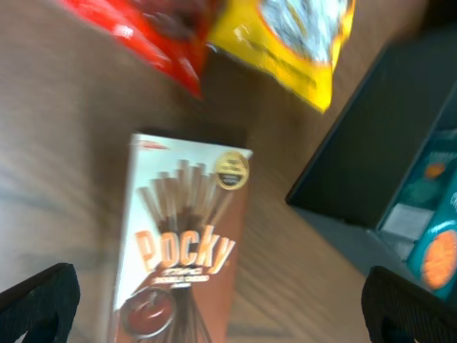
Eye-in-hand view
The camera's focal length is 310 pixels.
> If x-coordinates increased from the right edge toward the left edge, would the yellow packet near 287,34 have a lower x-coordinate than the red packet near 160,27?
yes
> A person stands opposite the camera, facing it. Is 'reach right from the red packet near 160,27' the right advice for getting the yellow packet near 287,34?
no
